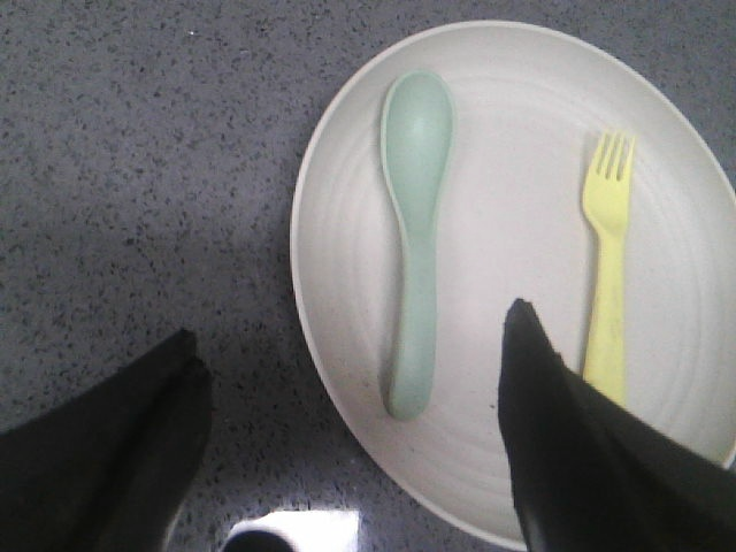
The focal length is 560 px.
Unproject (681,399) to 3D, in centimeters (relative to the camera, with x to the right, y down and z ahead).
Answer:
(15.3, 7.3, 27.9)

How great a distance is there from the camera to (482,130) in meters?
0.29

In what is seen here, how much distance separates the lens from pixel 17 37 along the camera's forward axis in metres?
0.24

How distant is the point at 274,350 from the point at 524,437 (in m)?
0.15

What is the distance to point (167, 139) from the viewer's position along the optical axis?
24.5 cm

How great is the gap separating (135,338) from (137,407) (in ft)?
0.49

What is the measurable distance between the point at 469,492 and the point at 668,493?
7.35 inches

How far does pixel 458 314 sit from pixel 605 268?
0.08m

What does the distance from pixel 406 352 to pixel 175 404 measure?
0.481 ft

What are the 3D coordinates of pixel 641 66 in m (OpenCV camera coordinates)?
(0.160, -0.109, 0.335)

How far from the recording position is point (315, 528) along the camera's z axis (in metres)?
0.22

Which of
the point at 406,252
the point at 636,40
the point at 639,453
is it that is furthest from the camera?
the point at 636,40

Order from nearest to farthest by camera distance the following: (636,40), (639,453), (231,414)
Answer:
(639,453) → (231,414) → (636,40)

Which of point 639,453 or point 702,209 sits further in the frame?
point 702,209

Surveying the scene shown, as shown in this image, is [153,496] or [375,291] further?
[375,291]

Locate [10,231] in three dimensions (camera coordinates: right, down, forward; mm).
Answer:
(-137, -7, 218)

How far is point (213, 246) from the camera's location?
23.8cm

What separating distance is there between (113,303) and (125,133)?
7.3cm

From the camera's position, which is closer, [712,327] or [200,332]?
[200,332]

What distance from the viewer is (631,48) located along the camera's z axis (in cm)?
33.7

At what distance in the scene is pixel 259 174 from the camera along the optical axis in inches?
9.96

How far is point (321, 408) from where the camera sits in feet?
0.76

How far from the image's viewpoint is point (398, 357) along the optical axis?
23.3cm
